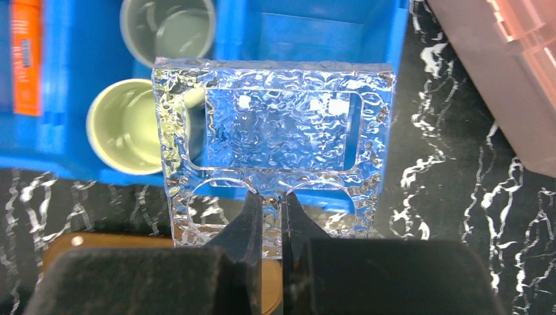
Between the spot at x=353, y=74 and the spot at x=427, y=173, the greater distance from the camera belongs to the spot at x=427, y=173.
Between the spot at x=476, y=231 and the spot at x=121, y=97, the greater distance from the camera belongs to the spot at x=476, y=231.
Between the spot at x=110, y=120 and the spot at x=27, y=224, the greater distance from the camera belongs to the spot at x=27, y=224.
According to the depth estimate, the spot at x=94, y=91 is 29.0 centimetres from the camera.
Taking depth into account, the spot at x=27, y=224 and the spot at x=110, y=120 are 22.9 centimetres apart.
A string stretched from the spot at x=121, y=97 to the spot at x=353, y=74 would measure 25.6 centimetres.
